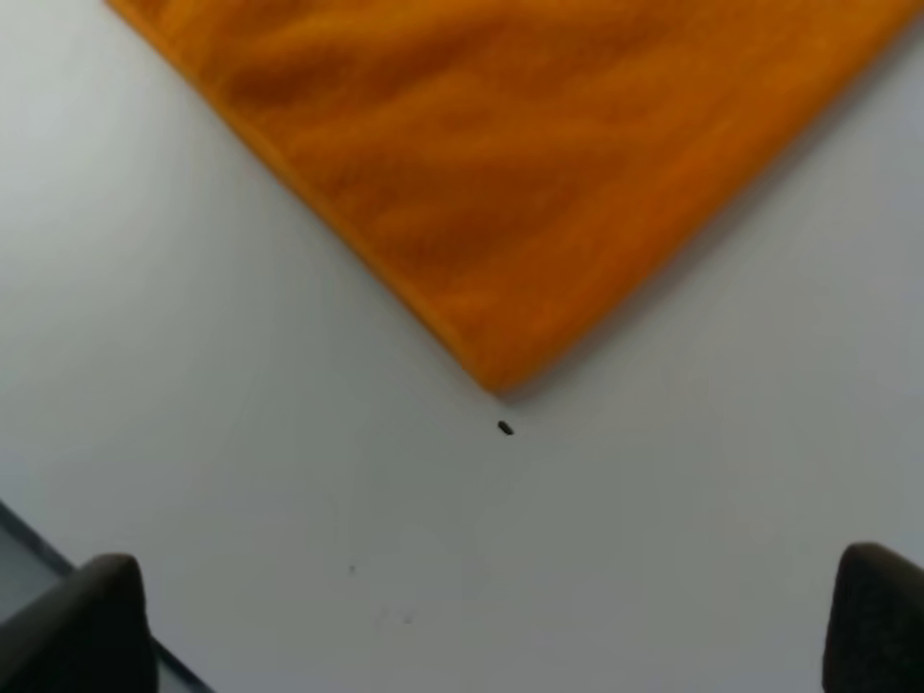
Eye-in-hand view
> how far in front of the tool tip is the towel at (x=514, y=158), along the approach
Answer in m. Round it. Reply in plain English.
To be level with the towel at (x=514, y=158), the gripper must still advance 0.23 m.
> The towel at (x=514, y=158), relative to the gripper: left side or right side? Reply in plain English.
Relative to the end effector, the towel at (x=514, y=158) falls on the right.
